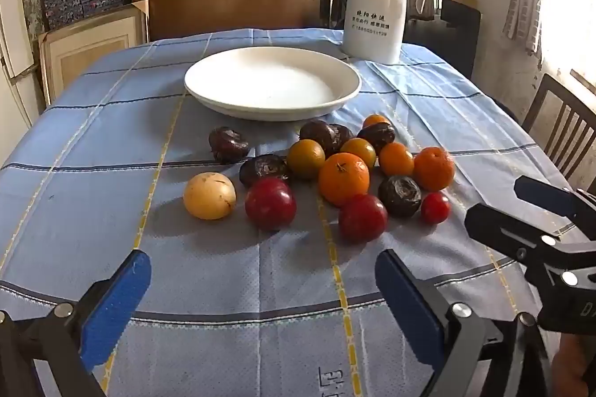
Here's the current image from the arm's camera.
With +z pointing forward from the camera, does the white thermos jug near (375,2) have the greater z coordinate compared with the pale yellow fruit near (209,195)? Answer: yes
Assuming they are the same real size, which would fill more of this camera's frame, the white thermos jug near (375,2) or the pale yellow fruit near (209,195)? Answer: the pale yellow fruit
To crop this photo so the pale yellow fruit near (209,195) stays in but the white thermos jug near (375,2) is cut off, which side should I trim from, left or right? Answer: right
